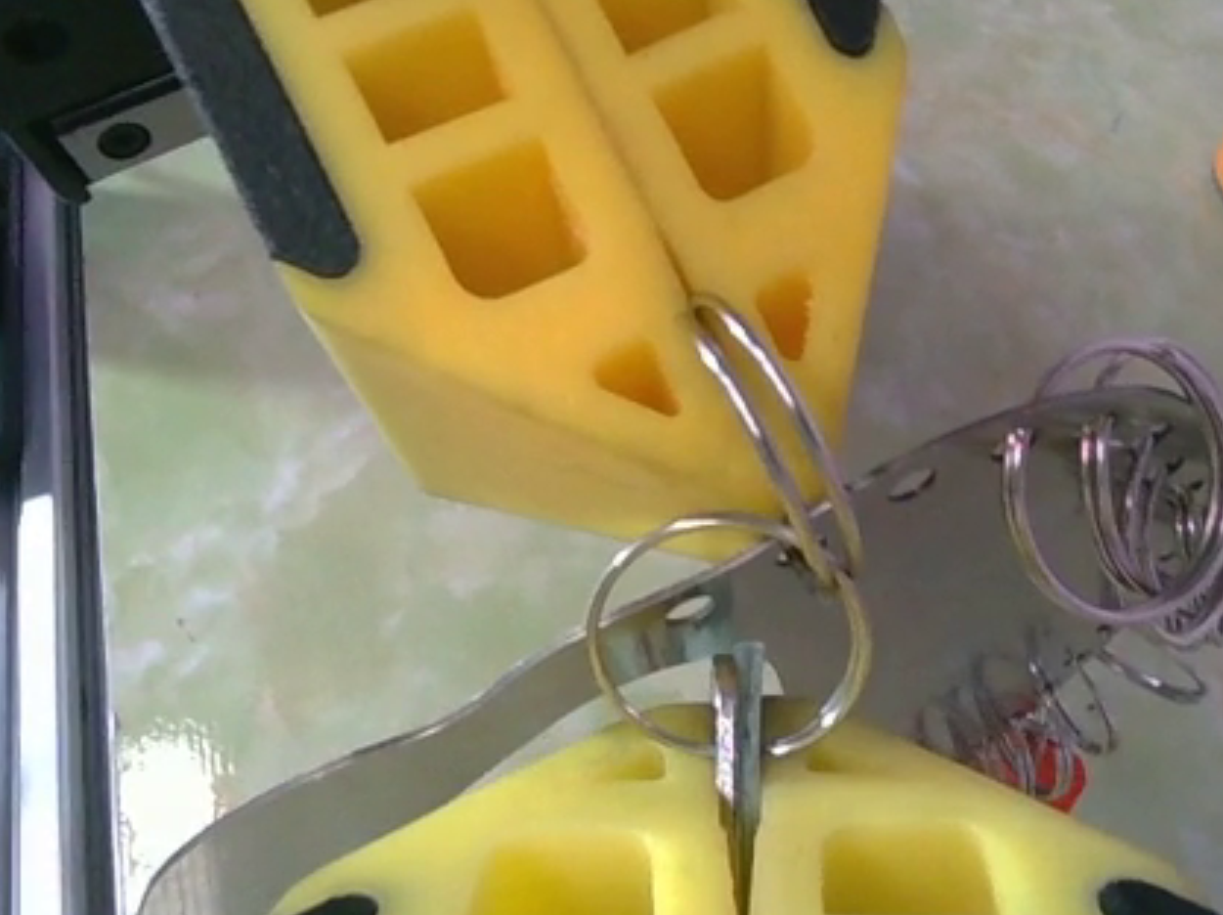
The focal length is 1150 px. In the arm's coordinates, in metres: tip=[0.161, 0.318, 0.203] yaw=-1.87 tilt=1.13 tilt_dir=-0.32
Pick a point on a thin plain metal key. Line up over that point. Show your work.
Thin plain metal key: at (731, 722)
Spot straight below the gripper: below the image
Gap right in the image ≈ -0.001 m
Gap up in the image ≈ -0.001 m
Image right, in the arm's axes = (cos(yaw), sin(yaw)) = (cos(-1.87), sin(-1.87)) = (-0.295, -0.956)
Image up, in the arm's axes = (-sin(yaw), cos(yaw)) = (0.956, -0.295)
Move = gap right · image right + gap up · image up = -0.001 · (-0.295, -0.956) + (-0.001) · (0.956, -0.295) = (-0.001, 0.001) m
Goal = tip + move = (0.161, 0.318) + (-0.001, 0.001) = (0.160, 0.319) m
Length of the move = √((-0.001)² + 0.001²) = 0.001 m
Lined up before moving (within 0.02 m)? 0.001 < 0.02, so yes
